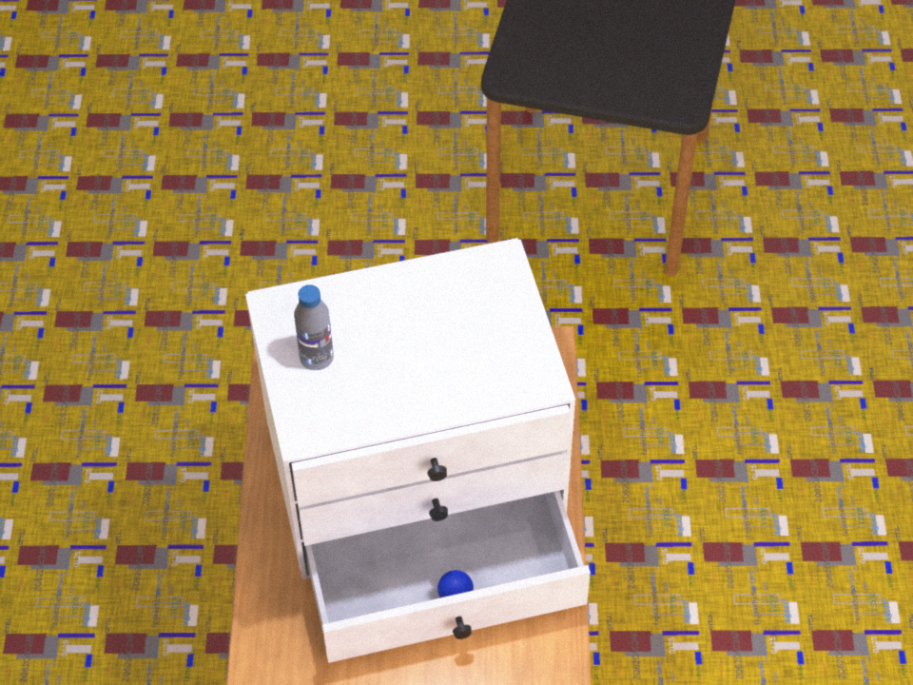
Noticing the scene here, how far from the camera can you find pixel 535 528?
108.63 inches

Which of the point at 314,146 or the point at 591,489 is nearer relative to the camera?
the point at 591,489

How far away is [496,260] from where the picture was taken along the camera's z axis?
2.654 metres

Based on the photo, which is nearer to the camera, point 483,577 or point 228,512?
point 483,577

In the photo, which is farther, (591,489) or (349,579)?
(591,489)

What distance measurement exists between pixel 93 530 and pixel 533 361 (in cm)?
126.6

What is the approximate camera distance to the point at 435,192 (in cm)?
396.2

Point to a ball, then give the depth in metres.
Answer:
(455, 583), 2.647 metres

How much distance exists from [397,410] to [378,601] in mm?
342

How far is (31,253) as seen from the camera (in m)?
3.875

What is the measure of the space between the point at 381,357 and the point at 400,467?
0.157m

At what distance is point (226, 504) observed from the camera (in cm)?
351.3

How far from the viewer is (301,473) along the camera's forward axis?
2.471 metres

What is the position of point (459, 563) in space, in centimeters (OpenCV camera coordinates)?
(0.5, 32.6, 272.6)

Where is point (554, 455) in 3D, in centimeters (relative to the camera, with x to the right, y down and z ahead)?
(13.8, 15.8, 259.6)

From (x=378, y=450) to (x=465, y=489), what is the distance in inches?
7.34

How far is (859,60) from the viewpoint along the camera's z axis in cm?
417.9

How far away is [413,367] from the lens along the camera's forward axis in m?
2.545
